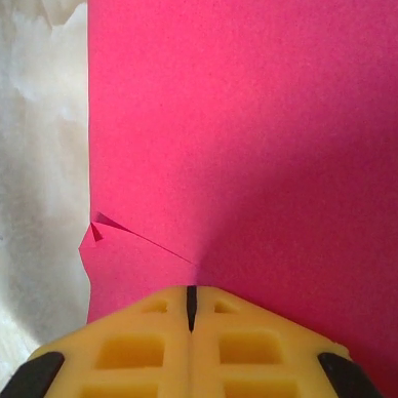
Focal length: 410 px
[request] Is the small crumpled nick @ 99,232 inside 21 millimetres of the manipulator's finger tips? (Y/N)
[reply] N.
